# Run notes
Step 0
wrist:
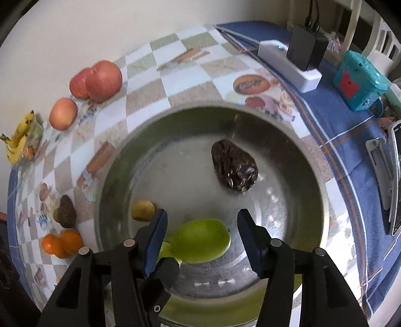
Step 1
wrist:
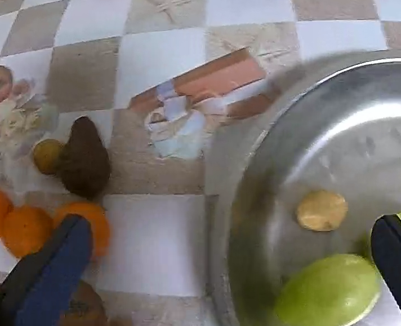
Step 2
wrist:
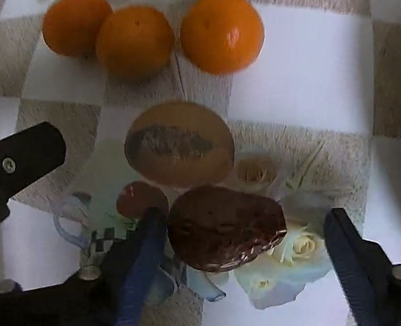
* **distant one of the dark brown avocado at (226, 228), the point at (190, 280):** point at (190, 280)
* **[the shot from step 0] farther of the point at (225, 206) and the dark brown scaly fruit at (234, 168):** point at (225, 206)
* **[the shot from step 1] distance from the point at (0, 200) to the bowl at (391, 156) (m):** 0.253
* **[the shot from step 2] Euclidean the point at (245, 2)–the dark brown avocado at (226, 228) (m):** 0.088
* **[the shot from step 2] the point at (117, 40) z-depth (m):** 0.119
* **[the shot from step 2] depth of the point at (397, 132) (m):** 0.114
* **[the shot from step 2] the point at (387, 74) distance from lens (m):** 0.117
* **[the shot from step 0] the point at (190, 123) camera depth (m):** 0.169
